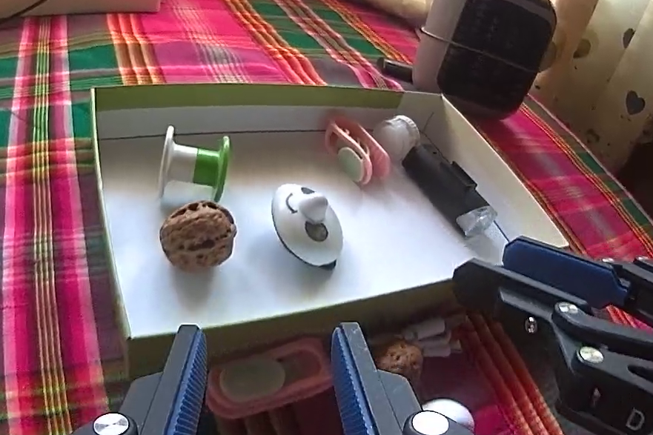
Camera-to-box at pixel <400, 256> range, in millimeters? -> 233mm.
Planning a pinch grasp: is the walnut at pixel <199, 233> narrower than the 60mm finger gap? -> Yes.
